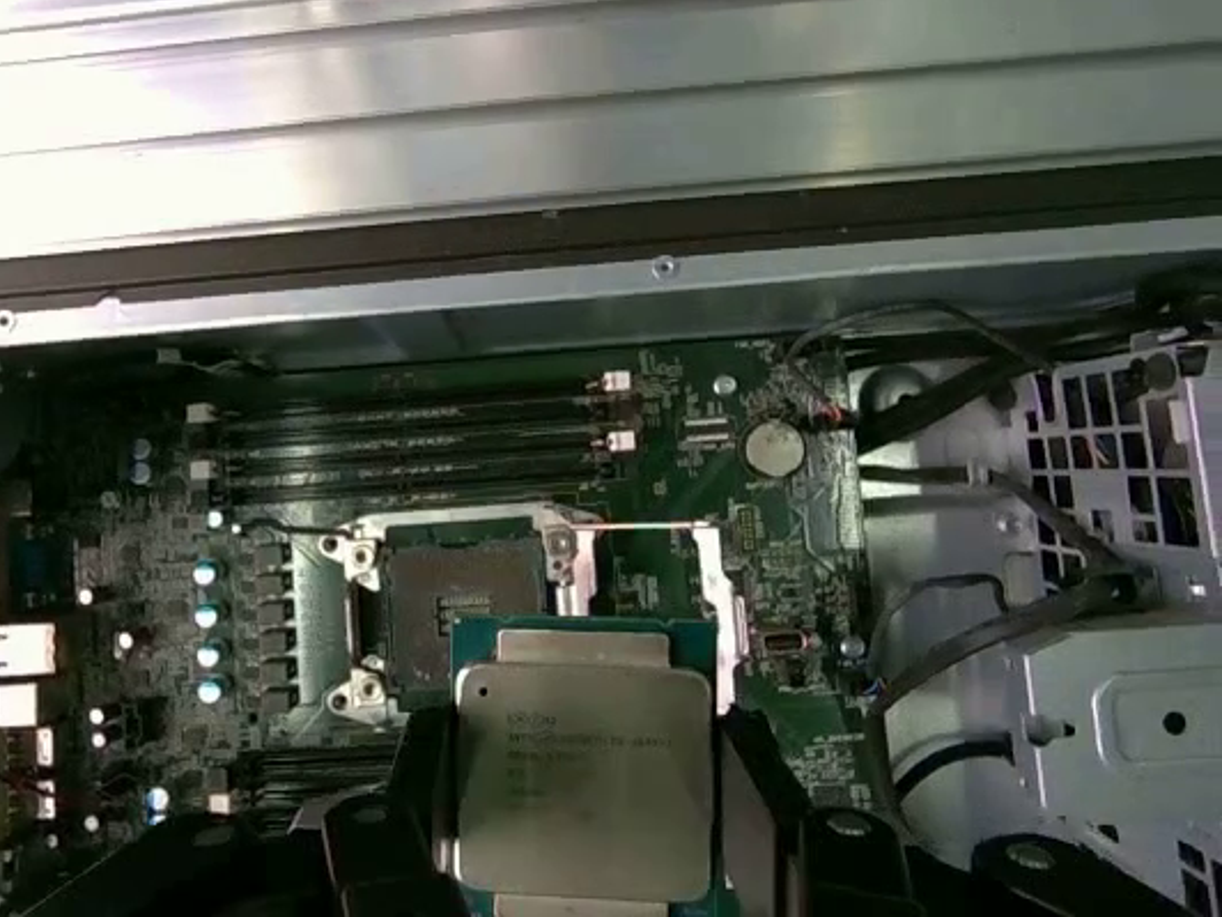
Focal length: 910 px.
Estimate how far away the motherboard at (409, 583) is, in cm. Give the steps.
True size ≈ 30.2 cm
Edge pixels: (16, 608), (862, 556)
Apparent size = √((862 − 16)² + (608 − 556)²) = 848 px
Depth = focal length × true size ÷ apparent size = 910 × 30.2 ÷ 848 = 32.4 cm
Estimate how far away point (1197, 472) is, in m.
0.24
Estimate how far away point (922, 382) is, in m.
0.34
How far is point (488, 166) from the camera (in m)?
0.37
